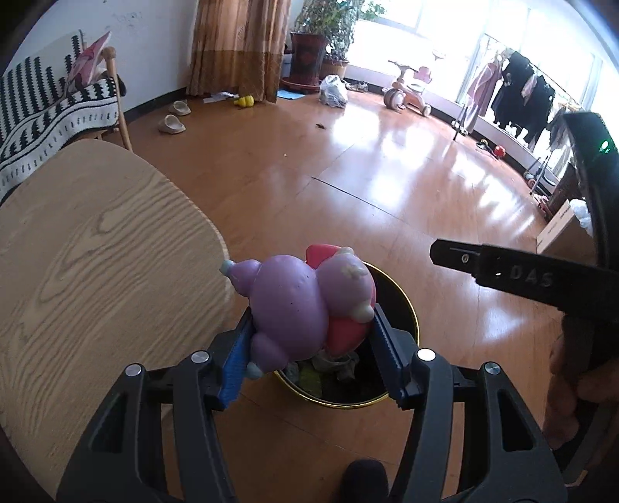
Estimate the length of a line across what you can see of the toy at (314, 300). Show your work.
True size ≈ 5.3 cm
Opposite edges: (253, 316), (373, 285)
Size in the image = √((373 − 253)² + (316 − 285)²) = 124 px
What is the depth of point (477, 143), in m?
2.032
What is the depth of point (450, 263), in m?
0.140
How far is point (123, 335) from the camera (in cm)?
10.3
